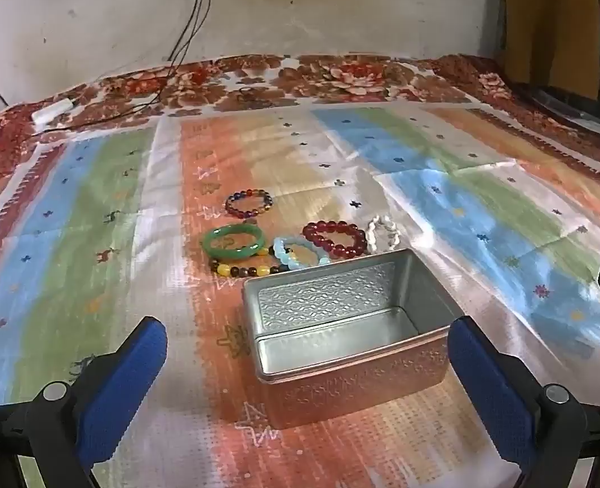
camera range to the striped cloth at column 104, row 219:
43.3 cm
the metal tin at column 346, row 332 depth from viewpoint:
29.7 cm
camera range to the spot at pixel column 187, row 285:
34.1 cm
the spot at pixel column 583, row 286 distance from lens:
31.9 cm
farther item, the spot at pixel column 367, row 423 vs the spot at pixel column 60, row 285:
the spot at pixel column 60, row 285
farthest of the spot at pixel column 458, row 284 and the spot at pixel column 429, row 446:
the spot at pixel column 458, row 284
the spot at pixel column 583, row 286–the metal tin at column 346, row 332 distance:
30.8 cm
